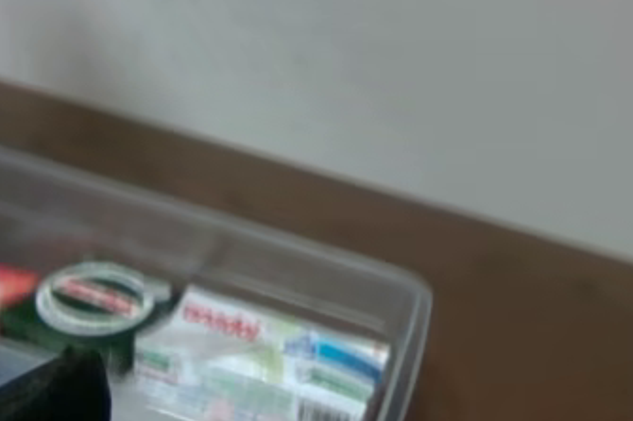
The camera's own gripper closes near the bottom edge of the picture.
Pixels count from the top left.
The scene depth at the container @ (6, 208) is 35.3 cm.
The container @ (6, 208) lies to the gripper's left.
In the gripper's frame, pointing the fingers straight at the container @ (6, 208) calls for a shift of 23.6 cm to the left and 9.3 cm down.
